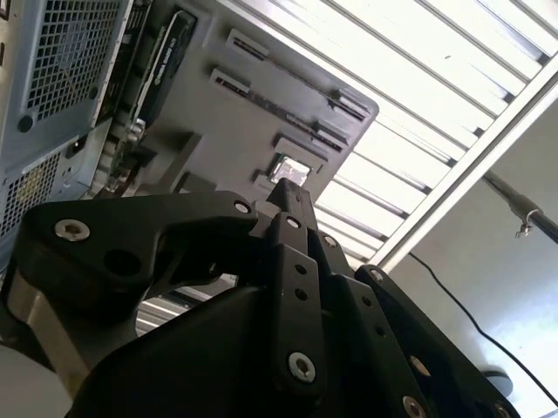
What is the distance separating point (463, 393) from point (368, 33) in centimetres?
30.9

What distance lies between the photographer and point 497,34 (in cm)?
30.9

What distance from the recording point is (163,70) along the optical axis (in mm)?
253

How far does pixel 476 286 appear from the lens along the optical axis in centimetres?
120.6

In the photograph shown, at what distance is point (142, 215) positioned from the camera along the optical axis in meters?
0.085

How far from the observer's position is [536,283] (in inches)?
47.29

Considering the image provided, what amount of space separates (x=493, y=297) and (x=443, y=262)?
31.2 cm

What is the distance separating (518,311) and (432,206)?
125.0 centimetres

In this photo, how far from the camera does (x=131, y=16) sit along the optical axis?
0.265m

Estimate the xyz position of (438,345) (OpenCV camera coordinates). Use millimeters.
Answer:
(42, 36, 90)

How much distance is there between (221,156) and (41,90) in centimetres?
18.5

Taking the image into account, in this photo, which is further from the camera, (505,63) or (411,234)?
(411,234)

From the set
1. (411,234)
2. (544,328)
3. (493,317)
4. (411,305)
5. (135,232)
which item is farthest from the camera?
(544,328)

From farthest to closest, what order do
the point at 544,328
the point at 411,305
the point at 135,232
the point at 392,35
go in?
the point at 544,328
the point at 392,35
the point at 411,305
the point at 135,232

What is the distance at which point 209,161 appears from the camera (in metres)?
0.368

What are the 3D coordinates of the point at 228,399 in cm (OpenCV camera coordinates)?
(-0.9, 3.3, 5.9)

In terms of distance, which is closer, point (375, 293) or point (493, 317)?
point (375, 293)

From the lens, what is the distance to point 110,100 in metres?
0.311

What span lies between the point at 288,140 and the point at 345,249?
0.172m

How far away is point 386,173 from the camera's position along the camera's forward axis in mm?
382

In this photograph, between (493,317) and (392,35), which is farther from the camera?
(493,317)

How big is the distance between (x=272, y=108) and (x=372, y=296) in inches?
10.72

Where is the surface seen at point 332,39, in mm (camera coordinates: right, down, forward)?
(49, -154, 312)
